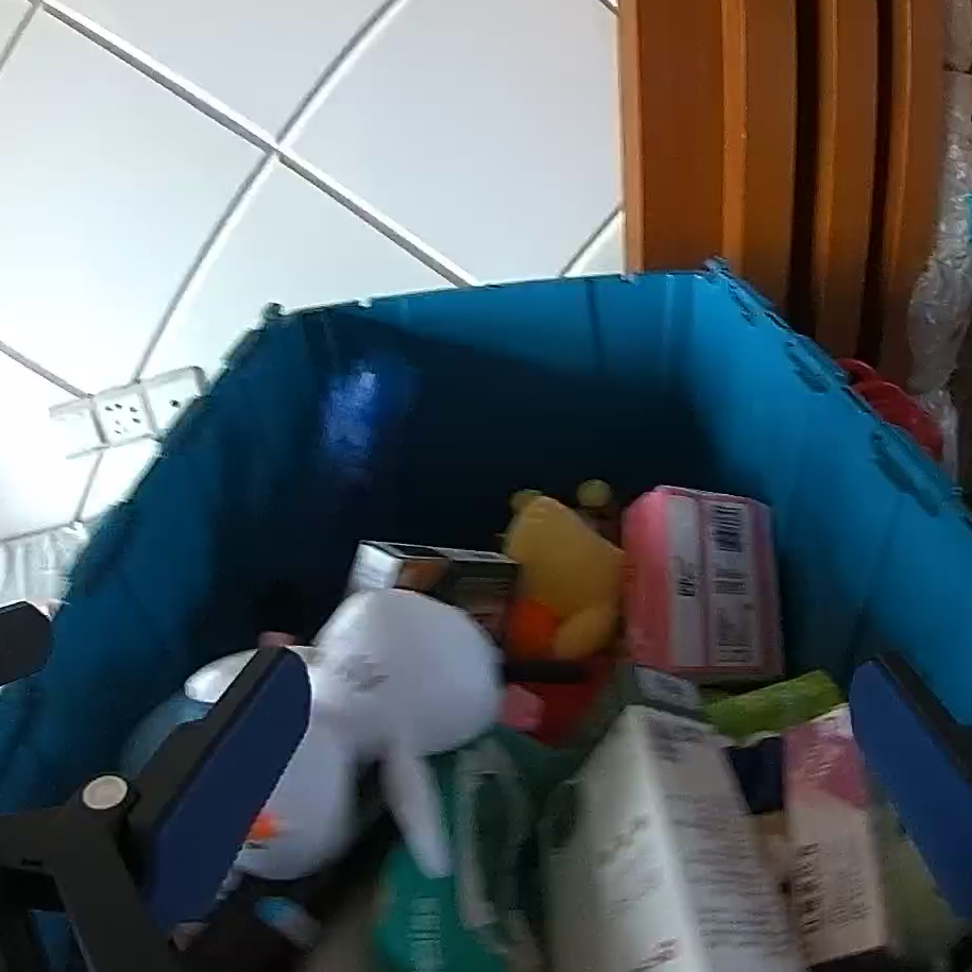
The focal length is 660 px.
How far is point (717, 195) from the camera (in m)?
0.782
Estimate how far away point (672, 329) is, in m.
0.577
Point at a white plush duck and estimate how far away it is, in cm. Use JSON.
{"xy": [396, 703], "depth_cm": 18.8}
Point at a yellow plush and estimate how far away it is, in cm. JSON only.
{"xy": [565, 577], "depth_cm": 41.3}
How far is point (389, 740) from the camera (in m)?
0.184
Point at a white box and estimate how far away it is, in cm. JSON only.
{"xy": [660, 896], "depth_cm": 15.2}
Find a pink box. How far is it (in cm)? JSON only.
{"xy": [704, 584], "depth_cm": 37.5}
